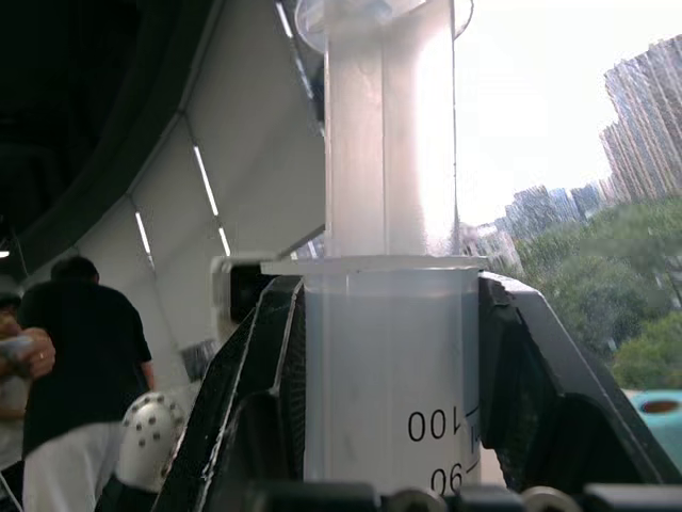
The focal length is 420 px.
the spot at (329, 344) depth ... 84 mm
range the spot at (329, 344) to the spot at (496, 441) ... 38 mm
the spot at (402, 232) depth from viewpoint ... 89 mm
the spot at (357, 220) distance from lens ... 92 mm
